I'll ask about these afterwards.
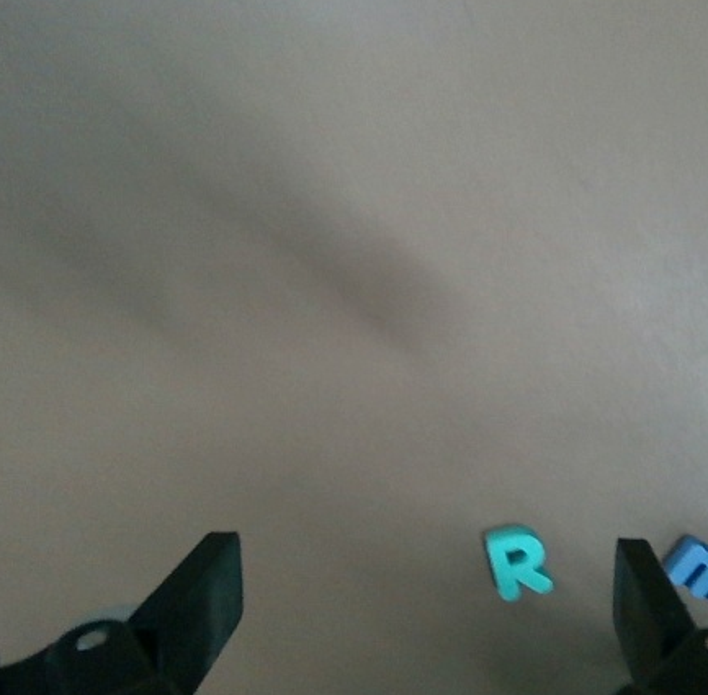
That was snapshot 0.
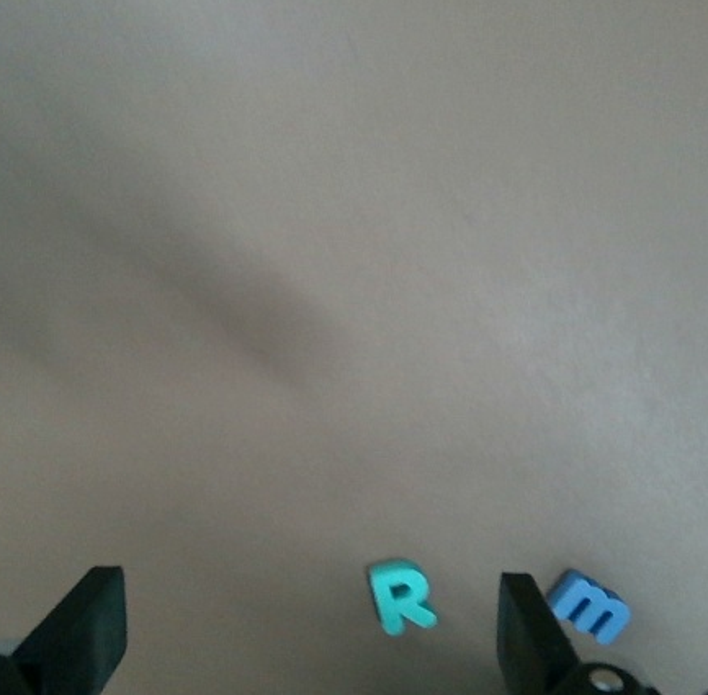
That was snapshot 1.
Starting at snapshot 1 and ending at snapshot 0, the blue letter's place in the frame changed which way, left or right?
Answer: Right
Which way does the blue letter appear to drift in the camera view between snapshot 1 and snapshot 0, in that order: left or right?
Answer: Right
